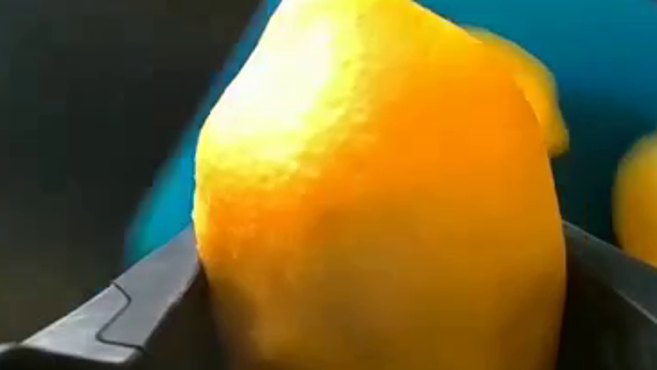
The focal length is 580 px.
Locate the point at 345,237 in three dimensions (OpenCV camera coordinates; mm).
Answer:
(2, 6, 72)

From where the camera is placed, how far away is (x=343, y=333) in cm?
7.5

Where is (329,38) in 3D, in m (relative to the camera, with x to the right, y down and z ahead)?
(0.000, -0.020, 0.078)

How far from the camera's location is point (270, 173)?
0.075 meters

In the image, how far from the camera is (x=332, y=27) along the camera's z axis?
0.258 feet

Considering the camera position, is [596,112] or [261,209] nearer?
[261,209]

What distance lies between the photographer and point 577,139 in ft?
0.567

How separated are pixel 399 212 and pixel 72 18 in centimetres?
22.6

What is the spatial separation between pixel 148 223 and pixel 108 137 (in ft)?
0.285

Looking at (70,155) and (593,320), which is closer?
(593,320)

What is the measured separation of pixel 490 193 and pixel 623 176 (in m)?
0.110

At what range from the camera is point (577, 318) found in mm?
82

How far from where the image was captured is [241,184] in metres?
0.077

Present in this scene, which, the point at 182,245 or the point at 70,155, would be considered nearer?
the point at 182,245

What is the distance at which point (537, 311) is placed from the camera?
0.260 feet

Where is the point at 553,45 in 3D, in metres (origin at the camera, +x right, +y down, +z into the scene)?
(0.067, -0.041, 0.169)

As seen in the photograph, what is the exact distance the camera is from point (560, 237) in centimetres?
8.1

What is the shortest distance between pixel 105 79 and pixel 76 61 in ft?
0.054

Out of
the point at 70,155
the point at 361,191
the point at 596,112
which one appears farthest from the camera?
the point at 70,155

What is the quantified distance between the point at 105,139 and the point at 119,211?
0.101ft

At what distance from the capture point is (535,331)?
80 millimetres

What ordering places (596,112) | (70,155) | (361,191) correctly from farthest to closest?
(70,155) > (596,112) > (361,191)

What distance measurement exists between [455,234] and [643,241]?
0.351ft
